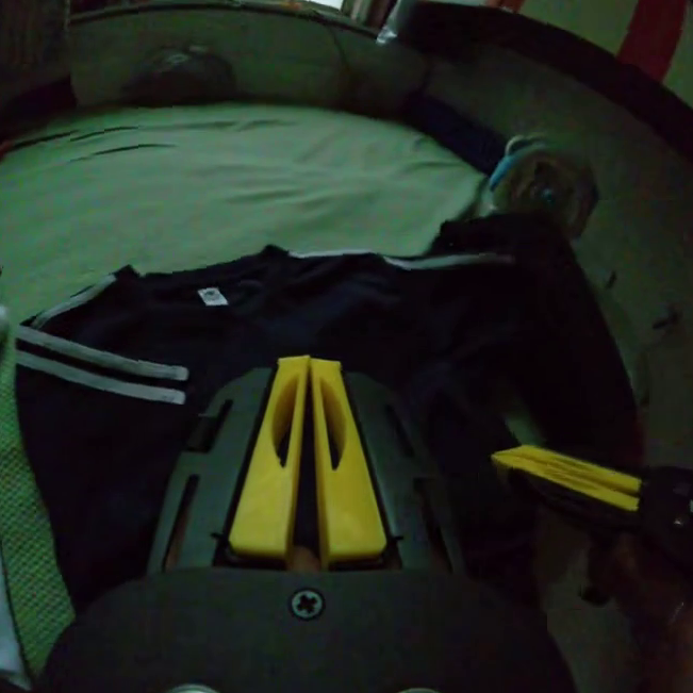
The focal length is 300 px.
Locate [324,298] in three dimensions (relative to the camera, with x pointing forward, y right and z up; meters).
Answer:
(0.438, -0.032, 0.071)

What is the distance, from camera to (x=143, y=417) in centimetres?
26.1

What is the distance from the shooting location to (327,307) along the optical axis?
1.395 feet

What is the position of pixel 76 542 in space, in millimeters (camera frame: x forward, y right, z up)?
(166, -257, -183)

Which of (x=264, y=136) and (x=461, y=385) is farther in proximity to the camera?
(x=264, y=136)

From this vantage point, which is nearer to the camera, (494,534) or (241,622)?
(241,622)

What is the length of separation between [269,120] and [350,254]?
97.1 centimetres

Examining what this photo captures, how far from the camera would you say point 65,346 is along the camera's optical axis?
0.784 feet

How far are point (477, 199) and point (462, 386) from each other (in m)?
0.847

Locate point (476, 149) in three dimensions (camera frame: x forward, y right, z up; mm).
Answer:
(1264, 668, 994)

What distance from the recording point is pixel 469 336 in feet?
1.464

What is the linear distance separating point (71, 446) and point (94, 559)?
0.120 m

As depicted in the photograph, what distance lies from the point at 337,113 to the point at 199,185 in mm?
1193

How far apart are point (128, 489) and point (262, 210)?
1.717 ft

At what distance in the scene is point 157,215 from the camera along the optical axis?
454mm

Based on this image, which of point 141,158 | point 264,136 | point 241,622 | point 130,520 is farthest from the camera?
point 264,136

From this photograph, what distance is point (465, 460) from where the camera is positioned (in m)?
0.358

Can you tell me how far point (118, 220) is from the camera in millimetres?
420

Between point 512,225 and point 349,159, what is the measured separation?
586 mm

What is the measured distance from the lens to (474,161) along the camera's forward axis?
1.284m

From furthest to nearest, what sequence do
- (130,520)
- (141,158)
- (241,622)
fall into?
(141,158), (130,520), (241,622)

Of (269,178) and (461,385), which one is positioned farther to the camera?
(269,178)

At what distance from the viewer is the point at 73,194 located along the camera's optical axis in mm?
445
